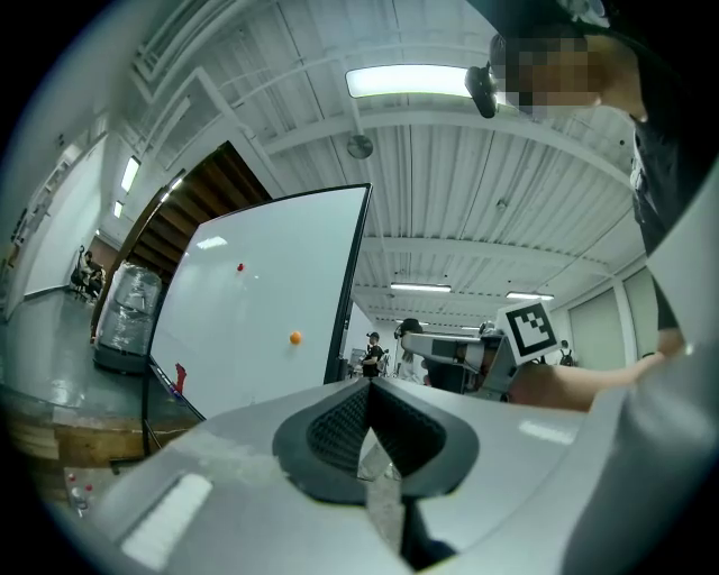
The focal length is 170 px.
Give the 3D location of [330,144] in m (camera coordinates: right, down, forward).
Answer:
(-0.304, -1.400, 1.316)

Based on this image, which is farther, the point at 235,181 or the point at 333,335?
the point at 235,181

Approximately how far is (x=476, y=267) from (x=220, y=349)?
11.341ft

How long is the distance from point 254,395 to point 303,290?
300 millimetres

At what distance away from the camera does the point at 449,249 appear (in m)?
2.233

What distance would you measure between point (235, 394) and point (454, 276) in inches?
141.08

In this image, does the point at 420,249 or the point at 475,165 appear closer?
the point at 475,165

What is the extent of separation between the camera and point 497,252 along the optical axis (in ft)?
6.704

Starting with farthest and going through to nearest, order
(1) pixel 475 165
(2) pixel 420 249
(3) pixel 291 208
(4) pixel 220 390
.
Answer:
1. (2) pixel 420 249
2. (1) pixel 475 165
3. (3) pixel 291 208
4. (4) pixel 220 390

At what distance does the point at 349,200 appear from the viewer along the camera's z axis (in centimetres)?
52.5

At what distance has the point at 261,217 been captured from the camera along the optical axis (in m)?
0.620

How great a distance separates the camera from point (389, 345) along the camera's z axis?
13.759ft

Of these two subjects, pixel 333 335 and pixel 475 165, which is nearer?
pixel 333 335

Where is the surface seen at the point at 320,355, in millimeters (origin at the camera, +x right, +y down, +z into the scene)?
(-91, 143, 350)

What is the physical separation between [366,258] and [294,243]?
8.731 feet

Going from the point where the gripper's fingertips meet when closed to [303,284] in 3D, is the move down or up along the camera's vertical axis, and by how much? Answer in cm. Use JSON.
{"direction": "up", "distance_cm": 6.7}

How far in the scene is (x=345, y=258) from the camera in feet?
1.429

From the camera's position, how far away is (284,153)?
1.403 meters

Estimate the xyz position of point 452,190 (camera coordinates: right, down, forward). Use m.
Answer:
(0.972, -1.084, 1.560)

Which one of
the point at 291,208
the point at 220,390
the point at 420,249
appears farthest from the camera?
the point at 420,249

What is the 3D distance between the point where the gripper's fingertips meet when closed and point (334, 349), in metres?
0.261

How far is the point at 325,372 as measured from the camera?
0.334 meters

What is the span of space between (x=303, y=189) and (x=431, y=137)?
151.0 centimetres

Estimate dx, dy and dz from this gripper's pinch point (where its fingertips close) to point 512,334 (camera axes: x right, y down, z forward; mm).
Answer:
(153, -6, 33)

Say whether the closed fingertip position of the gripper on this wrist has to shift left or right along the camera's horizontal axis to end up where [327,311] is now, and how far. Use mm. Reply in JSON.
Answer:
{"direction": "left", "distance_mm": 90}

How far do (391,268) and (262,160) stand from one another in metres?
2.701

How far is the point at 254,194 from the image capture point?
5.654 ft
